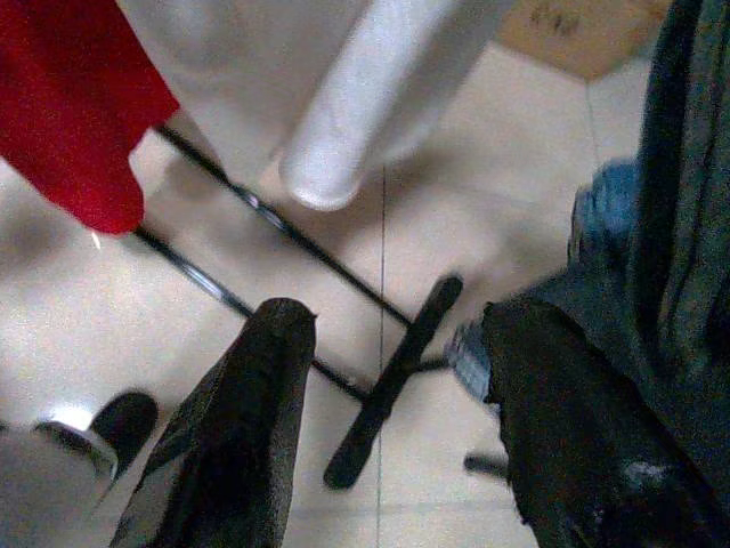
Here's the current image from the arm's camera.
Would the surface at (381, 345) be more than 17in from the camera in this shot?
Yes
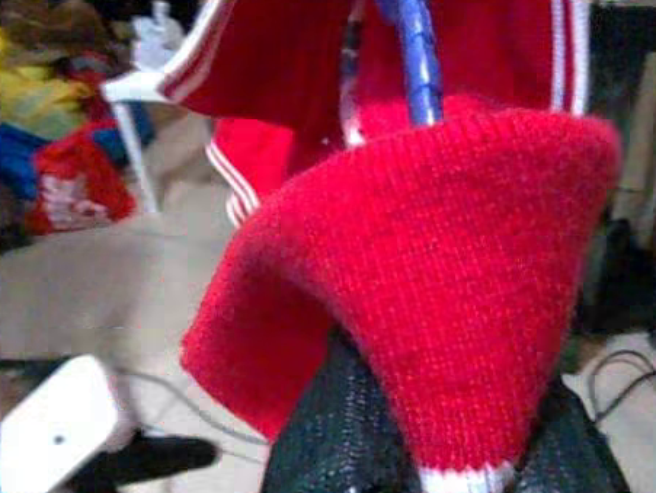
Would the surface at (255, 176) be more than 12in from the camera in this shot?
No
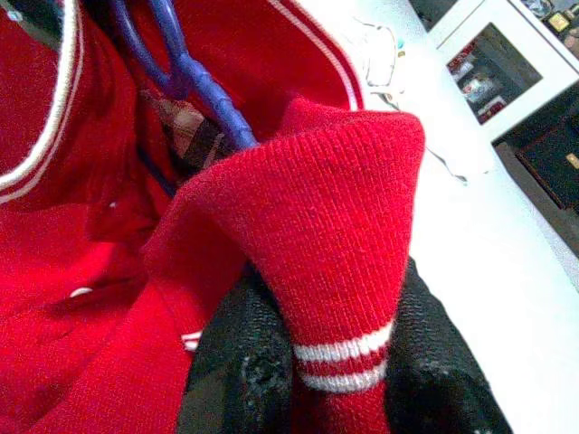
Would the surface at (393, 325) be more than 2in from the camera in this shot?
Yes
